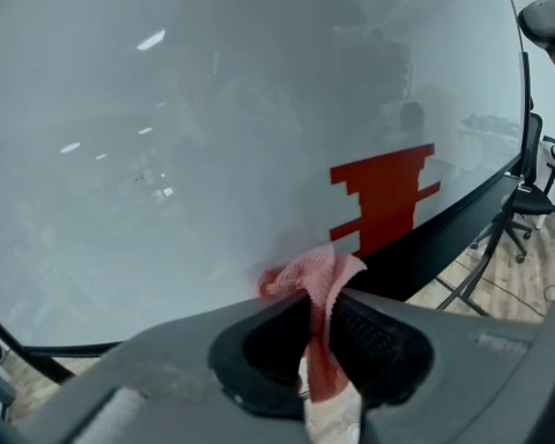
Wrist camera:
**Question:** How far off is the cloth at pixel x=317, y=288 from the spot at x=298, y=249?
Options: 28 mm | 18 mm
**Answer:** 28 mm

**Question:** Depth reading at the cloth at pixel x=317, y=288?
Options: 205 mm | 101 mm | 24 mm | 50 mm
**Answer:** 101 mm

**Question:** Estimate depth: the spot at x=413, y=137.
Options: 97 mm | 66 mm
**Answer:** 97 mm

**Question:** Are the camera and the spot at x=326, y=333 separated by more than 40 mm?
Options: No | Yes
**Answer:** Yes

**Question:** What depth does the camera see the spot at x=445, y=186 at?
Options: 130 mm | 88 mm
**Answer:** 130 mm

